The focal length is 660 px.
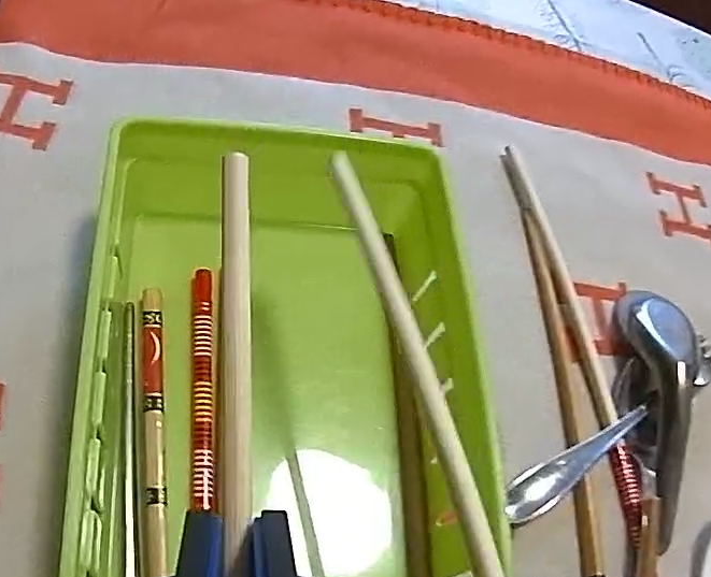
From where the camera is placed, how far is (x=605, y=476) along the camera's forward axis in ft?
0.794

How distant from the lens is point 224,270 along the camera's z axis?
149mm

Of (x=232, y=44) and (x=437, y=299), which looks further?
(x=232, y=44)

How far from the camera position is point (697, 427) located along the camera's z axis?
0.268 m

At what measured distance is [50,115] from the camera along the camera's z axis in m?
0.258

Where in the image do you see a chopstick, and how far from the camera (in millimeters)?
[232,341], 141 millimeters

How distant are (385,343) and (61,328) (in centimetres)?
11.6

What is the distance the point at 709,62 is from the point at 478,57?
273 millimetres

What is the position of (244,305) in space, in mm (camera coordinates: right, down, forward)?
(-25, 4, 146)

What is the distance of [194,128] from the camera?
0.218m

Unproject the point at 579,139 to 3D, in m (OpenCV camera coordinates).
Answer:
(0.125, -0.083, 0.347)

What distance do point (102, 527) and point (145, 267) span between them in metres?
0.098

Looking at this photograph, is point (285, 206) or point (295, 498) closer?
point (295, 498)

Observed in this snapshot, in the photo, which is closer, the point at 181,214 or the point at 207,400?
the point at 207,400

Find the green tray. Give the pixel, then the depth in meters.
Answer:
[139, 146], 0.218 meters

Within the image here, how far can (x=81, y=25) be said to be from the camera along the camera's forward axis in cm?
29.1

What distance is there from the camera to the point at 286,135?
226 millimetres

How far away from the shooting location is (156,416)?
0.652 ft

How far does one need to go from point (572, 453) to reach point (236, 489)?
15.8cm
